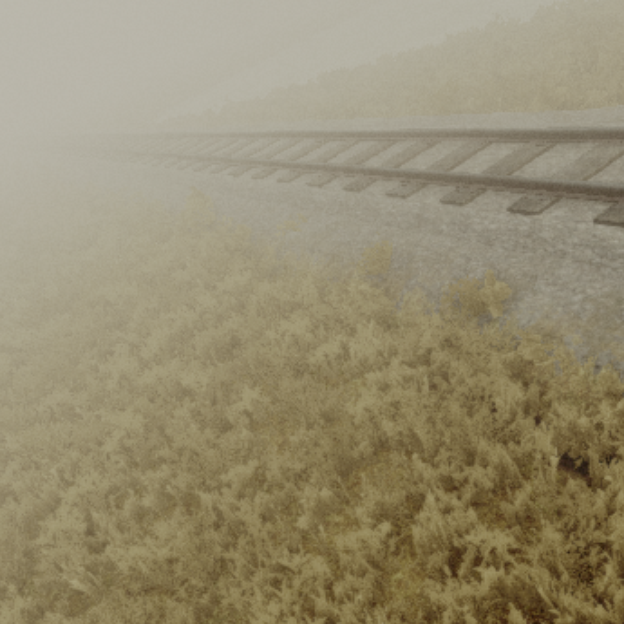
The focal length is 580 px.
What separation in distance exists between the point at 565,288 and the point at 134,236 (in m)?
10.6

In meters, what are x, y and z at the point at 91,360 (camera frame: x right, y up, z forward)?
(-3.50, -0.79, 9.13)

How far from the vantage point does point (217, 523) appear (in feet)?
18.5

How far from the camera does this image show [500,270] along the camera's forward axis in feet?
22.1

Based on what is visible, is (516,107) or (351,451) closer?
(351,451)

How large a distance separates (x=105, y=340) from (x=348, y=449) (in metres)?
5.65

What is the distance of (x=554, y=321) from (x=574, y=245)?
3.98 ft

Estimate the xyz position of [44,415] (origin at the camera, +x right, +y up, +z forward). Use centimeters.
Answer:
(-389, -151, 831)

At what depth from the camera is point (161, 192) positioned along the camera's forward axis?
16.3m

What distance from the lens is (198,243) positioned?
11.6m

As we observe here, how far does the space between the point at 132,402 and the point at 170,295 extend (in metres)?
2.58

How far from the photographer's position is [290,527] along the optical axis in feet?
17.3

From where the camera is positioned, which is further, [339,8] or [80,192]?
[339,8]

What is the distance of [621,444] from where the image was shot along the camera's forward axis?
4.60 m

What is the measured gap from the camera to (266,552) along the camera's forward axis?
491cm

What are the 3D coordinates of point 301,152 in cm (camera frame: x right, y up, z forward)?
(-26, 366, 1364)

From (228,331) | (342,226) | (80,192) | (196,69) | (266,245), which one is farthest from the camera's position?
(196,69)

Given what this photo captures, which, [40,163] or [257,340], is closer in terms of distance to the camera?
[257,340]

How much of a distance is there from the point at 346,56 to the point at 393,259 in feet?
92.3

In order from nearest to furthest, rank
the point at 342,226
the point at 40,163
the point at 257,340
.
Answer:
the point at 257,340 < the point at 342,226 < the point at 40,163
